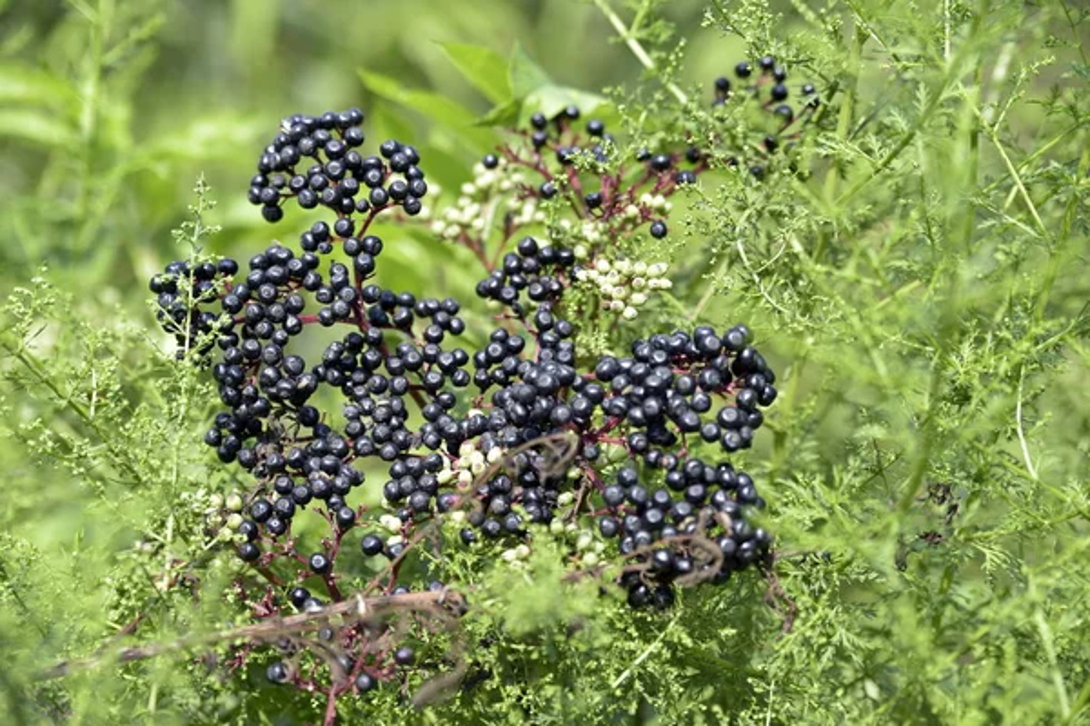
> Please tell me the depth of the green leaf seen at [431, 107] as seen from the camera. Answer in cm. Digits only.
73.2
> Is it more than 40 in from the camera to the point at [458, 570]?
Nope.
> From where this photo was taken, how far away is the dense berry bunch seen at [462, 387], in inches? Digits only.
23.2
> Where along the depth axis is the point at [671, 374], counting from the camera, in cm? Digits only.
53.6
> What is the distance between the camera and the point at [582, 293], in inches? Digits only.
23.7
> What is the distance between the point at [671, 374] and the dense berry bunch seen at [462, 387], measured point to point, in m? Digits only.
0.080
